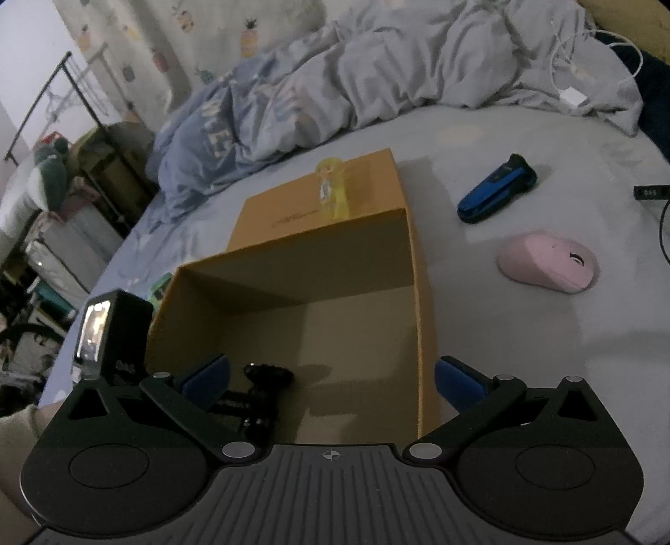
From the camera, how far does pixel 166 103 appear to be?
1.158 meters

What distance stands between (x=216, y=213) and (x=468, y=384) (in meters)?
0.735

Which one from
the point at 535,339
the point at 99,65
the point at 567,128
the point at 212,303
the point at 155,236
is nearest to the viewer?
the point at 535,339

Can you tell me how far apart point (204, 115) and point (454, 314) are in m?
0.869

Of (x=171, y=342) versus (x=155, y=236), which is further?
(x=155, y=236)

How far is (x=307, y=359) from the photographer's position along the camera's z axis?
0.343m

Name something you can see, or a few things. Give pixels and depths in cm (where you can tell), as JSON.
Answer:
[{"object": "blue stapler", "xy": [497, 193], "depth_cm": 37.3}, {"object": "box", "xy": [415, 260]}, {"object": "rumpled duvet", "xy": [357, 82], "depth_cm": 69.6}, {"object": "yellow bottle", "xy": [331, 190], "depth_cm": 41.7}, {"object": "pink mouse", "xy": [548, 261], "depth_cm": 26.9}]

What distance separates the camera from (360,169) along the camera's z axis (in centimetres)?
49.0

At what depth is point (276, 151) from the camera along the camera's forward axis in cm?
73.0

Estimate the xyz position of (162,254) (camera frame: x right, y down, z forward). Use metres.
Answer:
(-0.430, -0.048, 0.714)

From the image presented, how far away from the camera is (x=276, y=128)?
0.706 meters

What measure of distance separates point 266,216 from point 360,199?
164 millimetres

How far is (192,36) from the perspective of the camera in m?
0.962

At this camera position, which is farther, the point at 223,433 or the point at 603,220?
the point at 603,220

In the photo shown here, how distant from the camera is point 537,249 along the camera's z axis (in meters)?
0.280

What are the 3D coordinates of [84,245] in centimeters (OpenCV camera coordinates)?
(-104.8, -12.1, 103.2)

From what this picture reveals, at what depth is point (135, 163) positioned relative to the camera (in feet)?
4.304

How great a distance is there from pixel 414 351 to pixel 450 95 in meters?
0.626
